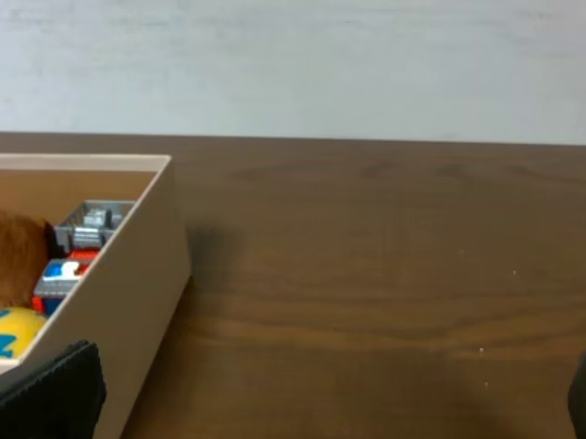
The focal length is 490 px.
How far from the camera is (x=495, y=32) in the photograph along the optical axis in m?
0.510

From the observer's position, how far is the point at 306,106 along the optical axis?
1.931 ft

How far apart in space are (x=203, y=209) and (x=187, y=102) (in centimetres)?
19.3

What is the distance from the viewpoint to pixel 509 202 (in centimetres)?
46.2

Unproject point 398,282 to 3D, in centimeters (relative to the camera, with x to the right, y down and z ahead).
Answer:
(8.2, 4.8, 37.4)

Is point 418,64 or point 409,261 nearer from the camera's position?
point 409,261

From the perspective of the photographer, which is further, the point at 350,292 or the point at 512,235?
the point at 512,235

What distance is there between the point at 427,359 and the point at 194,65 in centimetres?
43.4

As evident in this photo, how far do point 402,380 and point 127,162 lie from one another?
22.6 cm

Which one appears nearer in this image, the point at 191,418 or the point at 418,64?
the point at 191,418

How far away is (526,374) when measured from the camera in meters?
0.293

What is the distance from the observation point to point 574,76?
0.521 m

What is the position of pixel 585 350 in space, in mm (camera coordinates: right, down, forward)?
(189, 85, 306)

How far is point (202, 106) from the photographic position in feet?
1.999

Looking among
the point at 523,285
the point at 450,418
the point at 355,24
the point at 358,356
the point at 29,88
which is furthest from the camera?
the point at 29,88

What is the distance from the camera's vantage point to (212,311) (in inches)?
14.11

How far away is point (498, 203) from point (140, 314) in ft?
1.113

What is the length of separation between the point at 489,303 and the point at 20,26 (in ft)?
1.951

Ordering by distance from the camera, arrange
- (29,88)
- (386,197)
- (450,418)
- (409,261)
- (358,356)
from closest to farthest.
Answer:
(450,418) → (358,356) → (409,261) → (386,197) → (29,88)

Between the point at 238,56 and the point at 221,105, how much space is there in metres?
0.065

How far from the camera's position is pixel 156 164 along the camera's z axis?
1.099 feet

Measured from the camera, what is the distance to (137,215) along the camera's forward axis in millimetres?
280

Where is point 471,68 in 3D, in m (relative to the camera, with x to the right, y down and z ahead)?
(0.201, -0.170, 0.534)
